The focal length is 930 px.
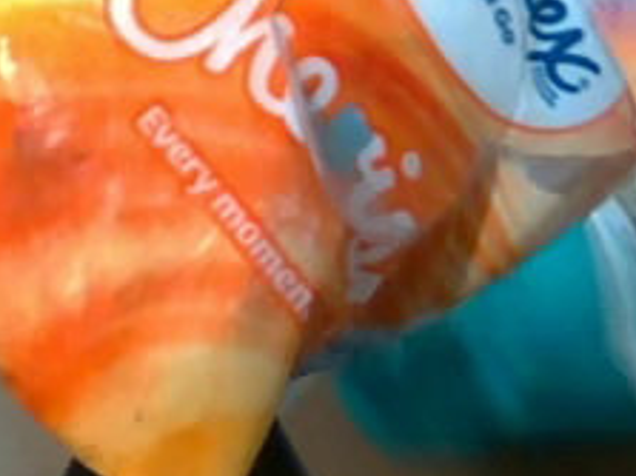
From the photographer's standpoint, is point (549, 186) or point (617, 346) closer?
point (549, 186)

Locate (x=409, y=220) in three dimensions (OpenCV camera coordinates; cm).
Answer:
(0.8, -0.2, 9.0)

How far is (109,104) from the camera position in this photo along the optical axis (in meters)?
0.08

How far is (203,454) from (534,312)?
0.20 meters

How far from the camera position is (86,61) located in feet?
0.26

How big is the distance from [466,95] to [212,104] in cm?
2.6

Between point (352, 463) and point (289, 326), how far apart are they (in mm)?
203

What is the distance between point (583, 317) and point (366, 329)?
0.19 metres

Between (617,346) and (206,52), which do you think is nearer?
(206,52)

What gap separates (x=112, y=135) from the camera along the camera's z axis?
3.05 inches

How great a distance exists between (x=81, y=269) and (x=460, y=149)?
0.04 metres

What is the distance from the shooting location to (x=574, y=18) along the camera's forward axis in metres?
0.10

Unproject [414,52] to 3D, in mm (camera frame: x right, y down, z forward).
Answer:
(9, -18, 88)

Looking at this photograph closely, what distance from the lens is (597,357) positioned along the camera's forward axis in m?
0.27

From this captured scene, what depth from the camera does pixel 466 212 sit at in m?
0.09

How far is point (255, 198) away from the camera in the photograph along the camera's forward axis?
0.08 m

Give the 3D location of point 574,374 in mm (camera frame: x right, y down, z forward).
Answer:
(67, 36, 268)

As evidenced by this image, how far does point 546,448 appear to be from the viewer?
0.29 meters

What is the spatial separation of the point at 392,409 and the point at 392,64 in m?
0.19

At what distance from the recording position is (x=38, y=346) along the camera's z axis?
2.98 inches
